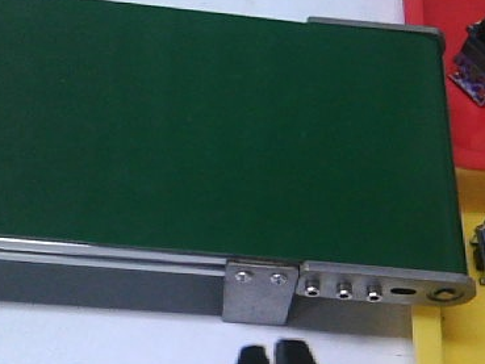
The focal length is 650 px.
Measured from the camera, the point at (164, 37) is 13.7 inches away.
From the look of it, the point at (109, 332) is 13.1 inches from the camera.
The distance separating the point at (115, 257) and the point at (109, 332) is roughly 2.6 inches.
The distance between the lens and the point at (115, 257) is 11.1 inches.
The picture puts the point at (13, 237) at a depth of 11.0 inches.
